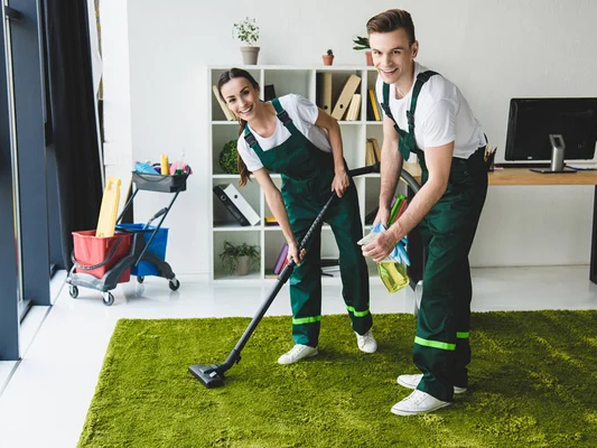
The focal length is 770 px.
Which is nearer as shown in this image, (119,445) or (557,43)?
(119,445)

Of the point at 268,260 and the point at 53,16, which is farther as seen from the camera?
the point at 268,260

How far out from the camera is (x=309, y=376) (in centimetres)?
336

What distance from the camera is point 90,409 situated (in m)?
3.01

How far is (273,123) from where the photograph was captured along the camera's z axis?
10.8 feet

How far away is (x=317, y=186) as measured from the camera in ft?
11.2

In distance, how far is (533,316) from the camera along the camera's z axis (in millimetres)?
4260

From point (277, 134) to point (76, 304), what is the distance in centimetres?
193

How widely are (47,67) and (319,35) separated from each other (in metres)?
1.77

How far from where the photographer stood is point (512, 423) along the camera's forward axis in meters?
2.88

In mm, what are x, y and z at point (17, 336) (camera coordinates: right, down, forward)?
(-1291, 517, 3569)

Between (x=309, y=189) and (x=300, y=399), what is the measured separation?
2.98ft

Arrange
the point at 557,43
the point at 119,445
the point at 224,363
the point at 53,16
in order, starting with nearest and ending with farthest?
1. the point at 119,445
2. the point at 224,363
3. the point at 53,16
4. the point at 557,43

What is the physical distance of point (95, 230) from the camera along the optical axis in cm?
485

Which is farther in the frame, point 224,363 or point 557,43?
point 557,43

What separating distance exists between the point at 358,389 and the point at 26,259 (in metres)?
2.22

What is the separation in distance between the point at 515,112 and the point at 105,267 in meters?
2.58

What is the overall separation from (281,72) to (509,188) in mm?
1811

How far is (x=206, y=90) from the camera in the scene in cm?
509

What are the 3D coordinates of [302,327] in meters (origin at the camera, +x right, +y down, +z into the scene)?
(0.02, 0.48, 3.55)

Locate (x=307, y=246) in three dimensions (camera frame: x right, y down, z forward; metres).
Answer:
(0.04, 0.10, 3.38)

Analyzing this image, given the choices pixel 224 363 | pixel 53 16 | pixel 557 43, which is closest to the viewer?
pixel 224 363

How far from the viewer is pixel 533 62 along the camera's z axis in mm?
5368
